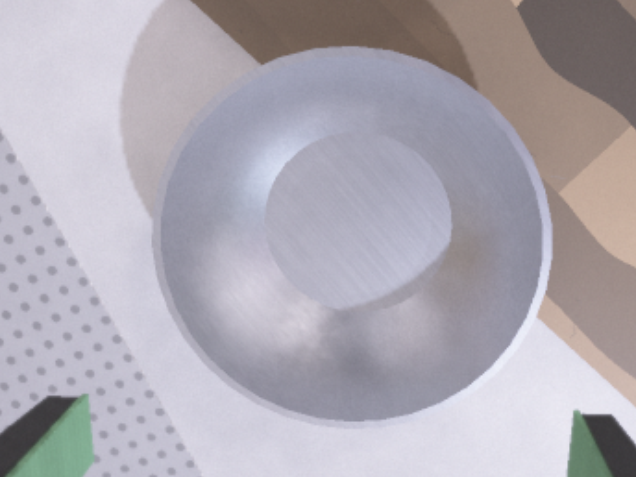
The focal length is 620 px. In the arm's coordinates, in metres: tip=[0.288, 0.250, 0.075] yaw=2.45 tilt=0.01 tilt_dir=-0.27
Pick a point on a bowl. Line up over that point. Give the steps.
Bowl: at (352, 237)
Where the gripper would land: (371, 220)
Gap right in the image ≈ -0.008 m
Gap up in the image ≈ -0.007 m
Image right, in the arm's axes = (cos(yaw), sin(yaw)) = (cos(2.45), sin(2.45)) = (-0.770, 0.638)
Image up, in the arm's axes = (-sin(yaw), cos(yaw)) = (-0.638, -0.770)
Move = gap right × image right + gap up × image up = -0.008 × (-0.770, 0.638) + (-0.007) × (-0.638, -0.770) = (0.011, 0.000) m
New position = tip + move = (0.288, 0.250) + (0.011, 0.000) = (0.299, 0.250) m
Length of the move = √(0.011² + 0.000²) = 0.011 m
Lined up before the move (within 0.02 m)? 0.011 < 0.02, so yes
